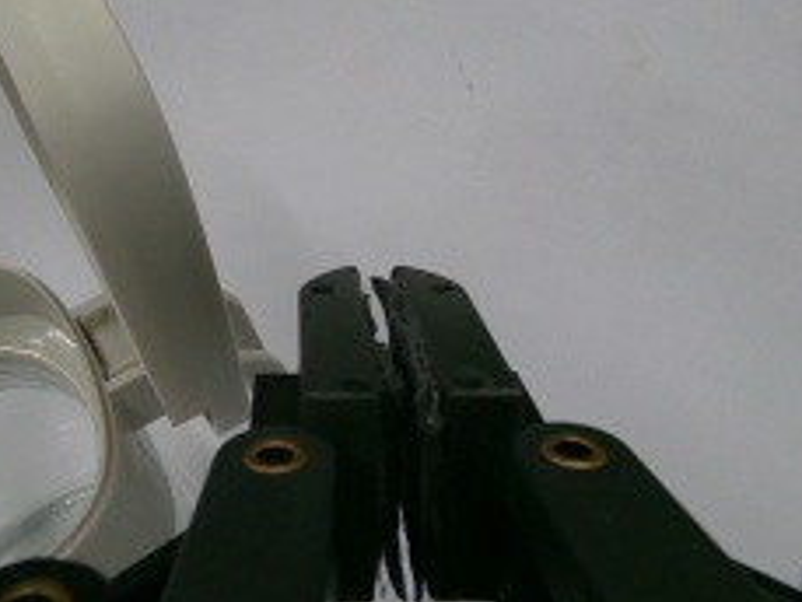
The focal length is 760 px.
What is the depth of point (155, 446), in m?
0.25
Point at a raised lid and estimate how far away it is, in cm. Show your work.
Position in the image: (78, 152)
Edges: (46, 167), (159, 111)
Size in the image = √((159 − 46)² + (167 − 111)²) = 126 px
Actual size ≈ 1.7 cm
Depth = focal length × actual size / size in the image = 760 × 1.7 / 126 = 10.3 cm
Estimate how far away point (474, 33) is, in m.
0.35
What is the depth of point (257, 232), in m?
0.30
